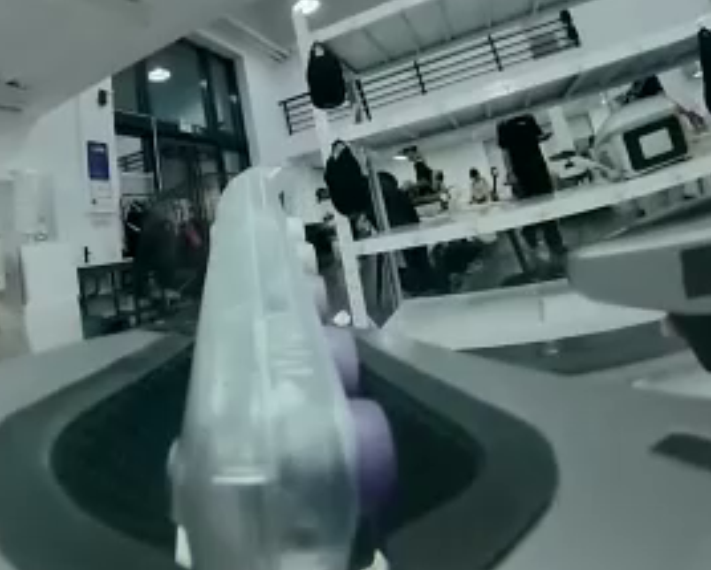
Question: If you measured from the camera, how much farther would the spot at pixel (x=99, y=131) be than the spot at pixel (x=470, y=311)? [cm] Return JSON.
Answer: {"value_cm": 192}

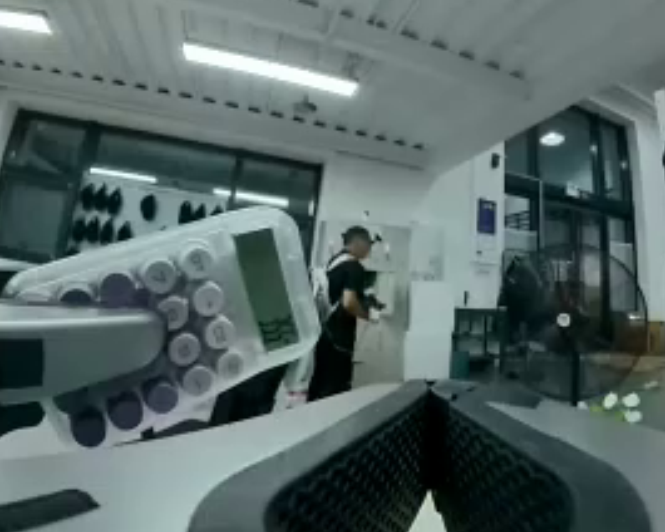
Question: If you measured from the camera, how much farther would the spot at pixel (x=663, y=287) be than the spot at pixel (x=367, y=43)? [cm] Return JSON.
Answer: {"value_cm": 293}

